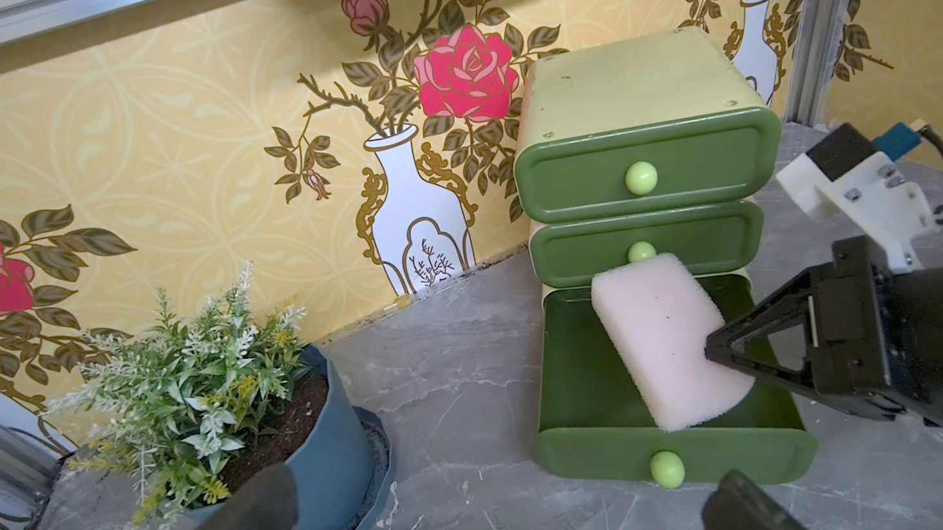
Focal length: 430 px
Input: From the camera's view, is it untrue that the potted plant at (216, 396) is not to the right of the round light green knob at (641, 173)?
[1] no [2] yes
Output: [1] no
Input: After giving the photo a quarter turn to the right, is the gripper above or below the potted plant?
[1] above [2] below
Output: [2] below
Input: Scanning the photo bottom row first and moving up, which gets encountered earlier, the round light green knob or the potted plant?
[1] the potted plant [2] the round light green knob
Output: [1] the potted plant
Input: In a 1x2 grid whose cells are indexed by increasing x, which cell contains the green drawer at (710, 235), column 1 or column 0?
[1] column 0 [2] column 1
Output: [2] column 1
